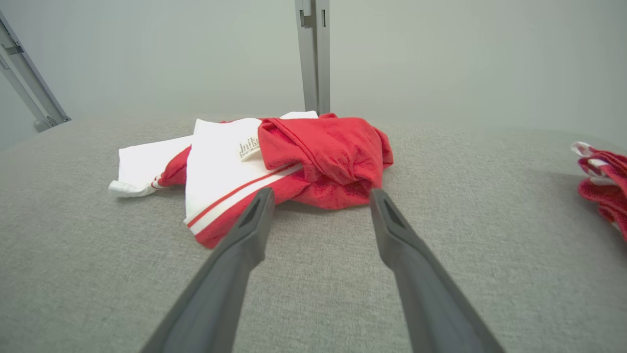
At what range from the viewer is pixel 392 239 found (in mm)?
79

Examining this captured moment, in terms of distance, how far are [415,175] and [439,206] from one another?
0.047 m

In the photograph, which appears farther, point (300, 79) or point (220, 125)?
point (300, 79)

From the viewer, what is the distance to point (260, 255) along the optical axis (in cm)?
8.7

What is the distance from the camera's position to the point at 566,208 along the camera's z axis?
21.6 cm

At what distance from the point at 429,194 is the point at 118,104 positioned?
1.037m

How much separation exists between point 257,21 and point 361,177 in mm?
580

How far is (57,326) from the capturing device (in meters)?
0.162

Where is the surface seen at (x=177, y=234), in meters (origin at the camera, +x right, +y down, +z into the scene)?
(-0.120, 0.053, 0.213)

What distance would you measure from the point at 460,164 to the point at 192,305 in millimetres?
295

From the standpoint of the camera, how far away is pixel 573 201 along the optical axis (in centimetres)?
22.3

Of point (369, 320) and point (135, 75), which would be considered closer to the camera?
point (369, 320)

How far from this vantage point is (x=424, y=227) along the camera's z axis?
0.673ft

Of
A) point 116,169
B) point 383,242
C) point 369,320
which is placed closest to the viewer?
point 383,242

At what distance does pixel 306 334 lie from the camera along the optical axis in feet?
0.490

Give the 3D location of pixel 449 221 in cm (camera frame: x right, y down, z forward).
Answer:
(11.9, 4.0, 20.9)

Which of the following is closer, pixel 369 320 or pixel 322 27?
pixel 369 320

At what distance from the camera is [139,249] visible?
0.671ft

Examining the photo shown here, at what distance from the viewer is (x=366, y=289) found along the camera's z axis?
167mm

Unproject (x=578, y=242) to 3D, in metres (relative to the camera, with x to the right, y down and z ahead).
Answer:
(0.218, 0.055, 0.187)

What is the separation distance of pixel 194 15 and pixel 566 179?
804 mm

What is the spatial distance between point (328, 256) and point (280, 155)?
88mm

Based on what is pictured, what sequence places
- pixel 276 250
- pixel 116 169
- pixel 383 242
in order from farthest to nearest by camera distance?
1. pixel 116 169
2. pixel 276 250
3. pixel 383 242
